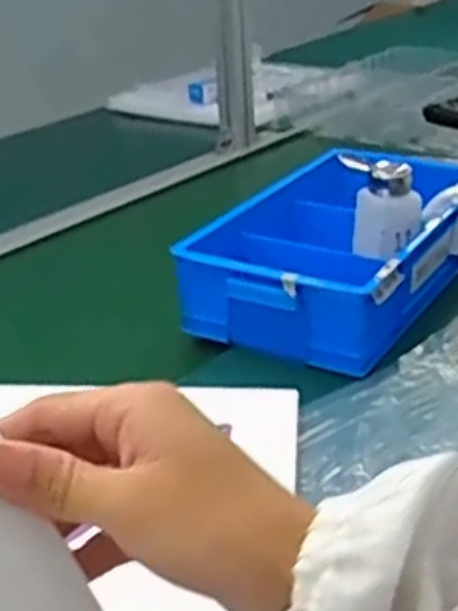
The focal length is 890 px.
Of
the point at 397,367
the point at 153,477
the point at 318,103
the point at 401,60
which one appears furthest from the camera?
the point at 401,60

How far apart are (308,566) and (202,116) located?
1403mm

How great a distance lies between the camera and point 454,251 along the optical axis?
888 millimetres

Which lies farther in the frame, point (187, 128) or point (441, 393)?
point (187, 128)

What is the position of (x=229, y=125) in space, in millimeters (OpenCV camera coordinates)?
(2, -268, 1379)

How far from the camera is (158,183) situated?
1.488 m

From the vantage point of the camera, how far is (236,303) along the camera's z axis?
78.5cm

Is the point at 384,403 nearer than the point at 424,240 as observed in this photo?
Yes

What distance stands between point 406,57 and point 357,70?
3.49 inches

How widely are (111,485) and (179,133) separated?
1.393m

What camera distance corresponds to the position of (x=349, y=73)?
1612 mm

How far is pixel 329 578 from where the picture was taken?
0.824 ft

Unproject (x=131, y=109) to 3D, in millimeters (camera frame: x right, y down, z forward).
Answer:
(-168, -337, 1605)

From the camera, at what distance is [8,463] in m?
0.285

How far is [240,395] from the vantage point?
700mm

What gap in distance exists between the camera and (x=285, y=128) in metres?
1.479

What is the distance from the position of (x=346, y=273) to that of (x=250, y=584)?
60.5 centimetres

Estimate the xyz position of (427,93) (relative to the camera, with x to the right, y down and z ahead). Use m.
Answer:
(0.326, -0.344, 1.496)

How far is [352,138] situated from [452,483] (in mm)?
1168

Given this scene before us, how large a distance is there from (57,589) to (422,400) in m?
0.482

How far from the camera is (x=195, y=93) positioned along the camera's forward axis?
62.17 inches

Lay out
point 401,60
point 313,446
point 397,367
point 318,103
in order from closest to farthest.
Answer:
point 313,446 < point 397,367 < point 318,103 < point 401,60

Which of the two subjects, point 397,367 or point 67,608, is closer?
point 67,608
